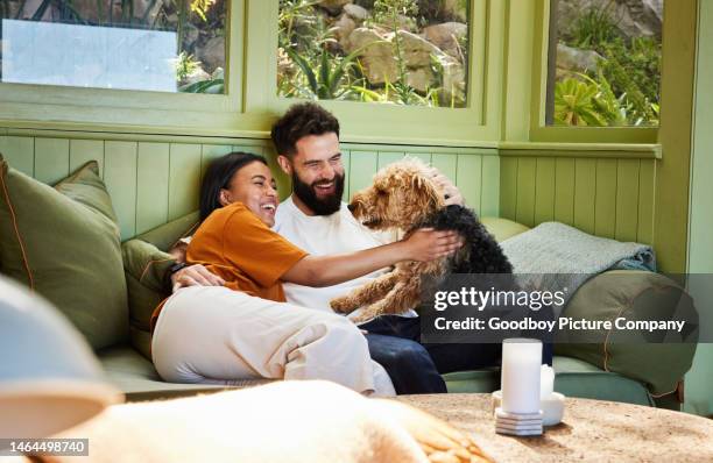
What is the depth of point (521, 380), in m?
1.667
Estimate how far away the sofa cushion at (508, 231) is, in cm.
356.6
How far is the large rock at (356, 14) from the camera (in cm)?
361.5
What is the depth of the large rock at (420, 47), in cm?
373.2
